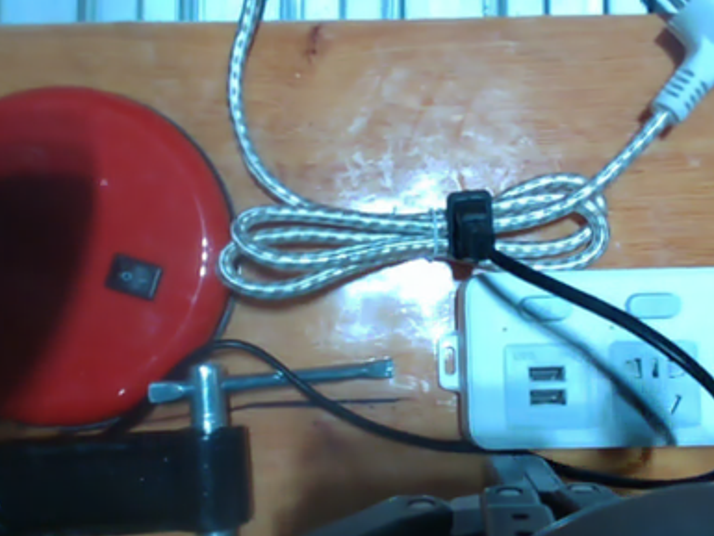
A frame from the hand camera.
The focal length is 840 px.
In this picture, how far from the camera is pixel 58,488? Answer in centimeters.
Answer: 32.5
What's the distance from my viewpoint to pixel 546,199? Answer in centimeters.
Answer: 34.6
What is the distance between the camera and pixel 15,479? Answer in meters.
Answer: 0.325
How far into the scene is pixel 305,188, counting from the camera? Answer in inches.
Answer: 14.4
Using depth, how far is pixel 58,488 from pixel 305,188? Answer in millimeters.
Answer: 157
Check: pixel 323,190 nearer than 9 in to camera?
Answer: no
